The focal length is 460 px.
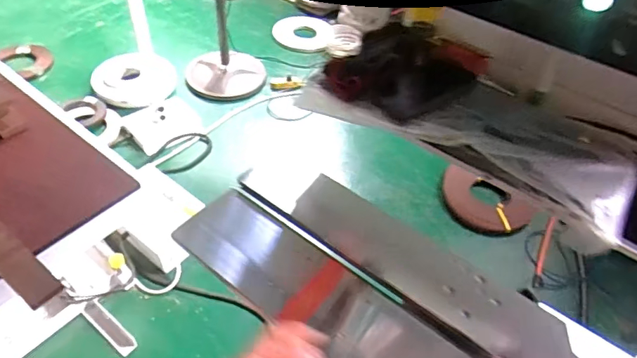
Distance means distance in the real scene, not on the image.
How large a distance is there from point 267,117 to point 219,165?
42.1cm

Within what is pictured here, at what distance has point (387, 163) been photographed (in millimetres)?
2196

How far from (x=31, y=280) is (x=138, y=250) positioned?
0.977 meters

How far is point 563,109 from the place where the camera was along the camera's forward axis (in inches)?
27.92

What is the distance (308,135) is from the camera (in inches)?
91.61

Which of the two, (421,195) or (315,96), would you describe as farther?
(421,195)

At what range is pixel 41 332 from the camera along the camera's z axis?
152.1 cm

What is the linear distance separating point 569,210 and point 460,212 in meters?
1.623

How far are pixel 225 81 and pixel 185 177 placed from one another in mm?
727

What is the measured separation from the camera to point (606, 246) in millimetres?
543

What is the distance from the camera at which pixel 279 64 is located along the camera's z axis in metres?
2.601

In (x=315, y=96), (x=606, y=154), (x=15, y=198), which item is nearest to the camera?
(x=606, y=154)

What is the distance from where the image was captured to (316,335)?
0.461 m

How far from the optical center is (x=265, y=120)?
234.3 centimetres

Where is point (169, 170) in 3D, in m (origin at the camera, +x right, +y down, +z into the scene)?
(-0.643, -0.038, 2.001)

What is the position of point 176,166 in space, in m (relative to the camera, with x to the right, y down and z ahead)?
(-0.622, -0.057, 2.032)

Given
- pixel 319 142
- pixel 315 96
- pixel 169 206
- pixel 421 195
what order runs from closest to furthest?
1. pixel 315 96
2. pixel 169 206
3. pixel 421 195
4. pixel 319 142

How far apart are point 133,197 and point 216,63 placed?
3.355 feet

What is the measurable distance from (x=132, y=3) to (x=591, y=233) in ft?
5.935

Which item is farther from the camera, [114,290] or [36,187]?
[114,290]

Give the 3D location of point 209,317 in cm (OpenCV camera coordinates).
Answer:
(-37.6, 48.1, 160.4)

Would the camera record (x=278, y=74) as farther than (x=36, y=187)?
Yes

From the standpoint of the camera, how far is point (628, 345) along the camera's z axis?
1.506 metres
